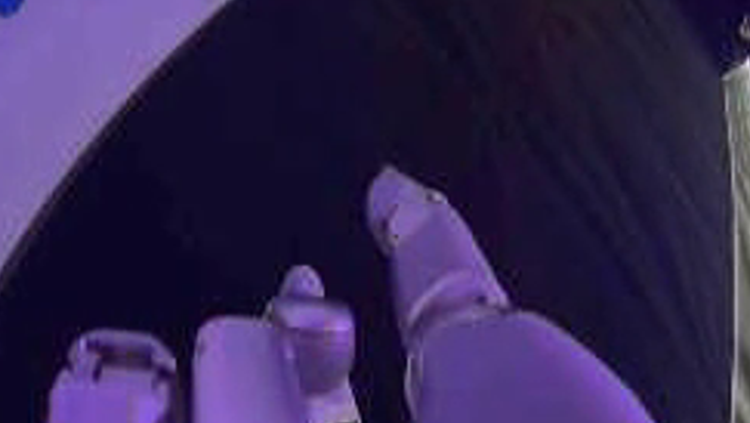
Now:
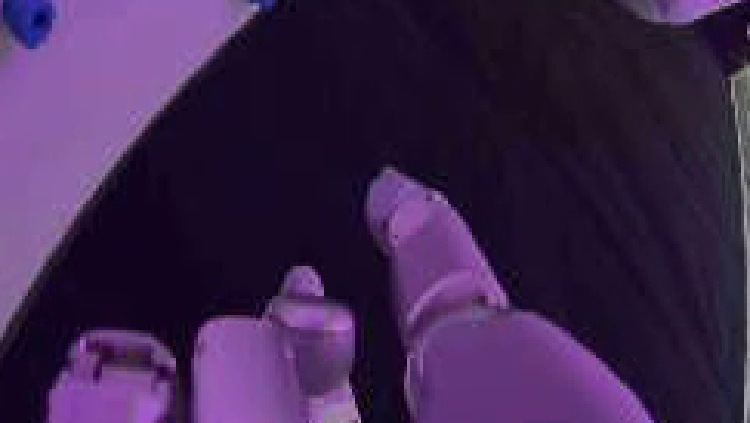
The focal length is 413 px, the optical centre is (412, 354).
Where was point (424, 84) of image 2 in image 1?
[412, 75]
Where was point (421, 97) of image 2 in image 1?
[408, 87]
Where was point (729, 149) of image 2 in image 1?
[721, 149]
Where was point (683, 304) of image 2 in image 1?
[672, 300]
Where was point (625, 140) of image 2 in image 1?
[614, 135]
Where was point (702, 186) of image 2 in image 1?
[692, 184]
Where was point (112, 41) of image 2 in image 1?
[89, 15]
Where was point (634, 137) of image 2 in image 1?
[624, 133]
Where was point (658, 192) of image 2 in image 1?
[648, 189]
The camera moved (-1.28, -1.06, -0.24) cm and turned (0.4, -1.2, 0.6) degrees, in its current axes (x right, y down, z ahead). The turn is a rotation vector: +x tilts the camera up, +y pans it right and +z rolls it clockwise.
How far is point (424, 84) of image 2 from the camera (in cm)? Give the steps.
Match in image 1: (412, 75)
Lens distortion: too large to triangulate
Estimated depth ≈ 75.3 cm
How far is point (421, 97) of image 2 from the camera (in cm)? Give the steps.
Match in image 1: (408, 87)
Lens distortion: too large to triangulate
Estimated depth ≈ 74.7 cm
